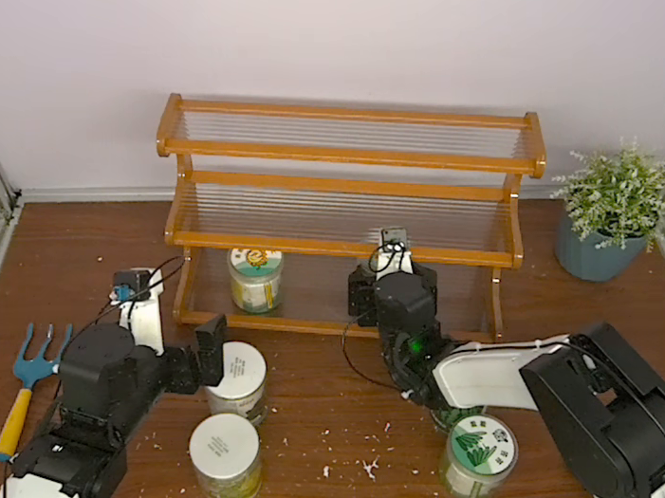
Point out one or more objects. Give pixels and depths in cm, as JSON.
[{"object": "tall white tin can", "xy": [224, 448], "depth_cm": 82.6}, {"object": "potted green plant", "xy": [595, 236], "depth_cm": 101.1}, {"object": "wooden three-tier shelf", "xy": [319, 189], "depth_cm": 97.8}]
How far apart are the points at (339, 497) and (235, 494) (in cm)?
13.7
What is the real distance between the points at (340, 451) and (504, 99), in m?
0.64
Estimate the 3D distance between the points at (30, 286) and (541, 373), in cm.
85.3
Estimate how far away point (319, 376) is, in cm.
100.7
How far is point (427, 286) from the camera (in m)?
0.92
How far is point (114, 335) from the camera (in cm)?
64.0
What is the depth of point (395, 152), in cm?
89.4
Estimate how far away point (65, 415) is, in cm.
62.8
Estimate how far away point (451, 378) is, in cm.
73.6
